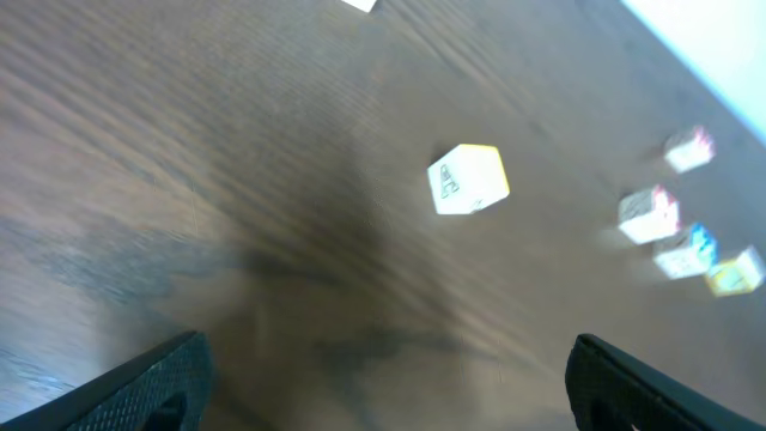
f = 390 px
The sideways and vertical offset from the gripper's axis to the block near (467, 175) is 44 millimeters right and 0 millimeters up.
Taken left-right from the claw, the pale cube near (735, 277) is located 318 millimeters right.
Measured along the approach axis, the fingertips are short of the pale cube near (735, 277) by 220 millimeters.
